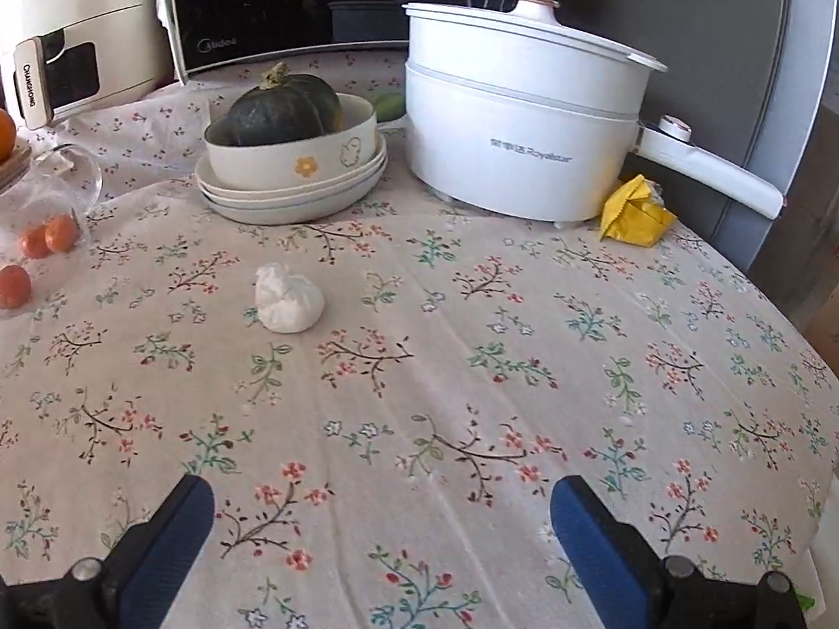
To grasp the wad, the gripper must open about 44 mm.
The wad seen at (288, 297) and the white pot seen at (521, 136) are 208 mm apart.
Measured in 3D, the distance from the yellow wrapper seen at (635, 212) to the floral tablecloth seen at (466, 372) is 236 mm.
